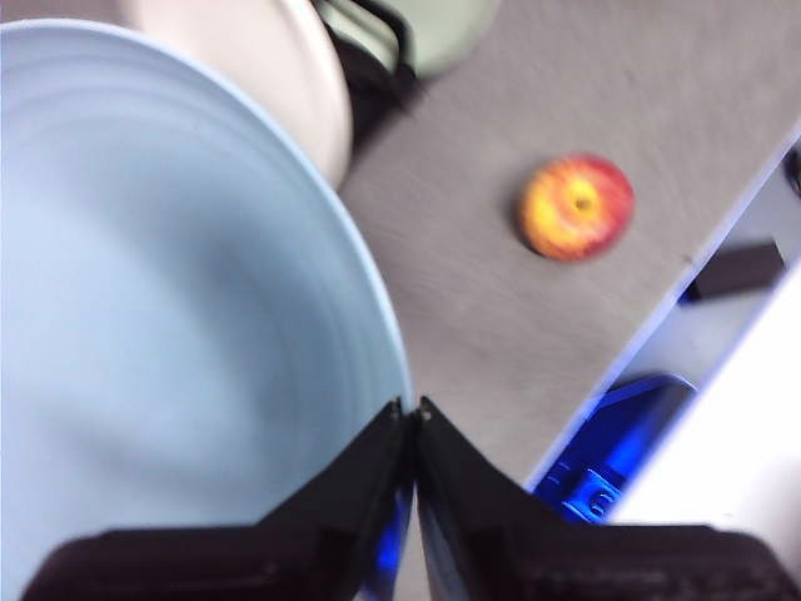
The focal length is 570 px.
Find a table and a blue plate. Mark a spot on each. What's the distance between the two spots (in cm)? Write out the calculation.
Table: pixel (501, 314), depth ≈ 41.2 cm
Blue plate: pixel (164, 326), depth ≈ 18.3 cm
Offset across the image ≈ 14.5 cm
Depth offset = 41.2 - 18.3 = 22.9 cm
Total distance = √(offset across the image² + depth offset²) = √(14.5² + 22.9²) = 27.1 cm
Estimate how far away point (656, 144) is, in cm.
43.8
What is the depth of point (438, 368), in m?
0.405
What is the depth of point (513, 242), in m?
0.427
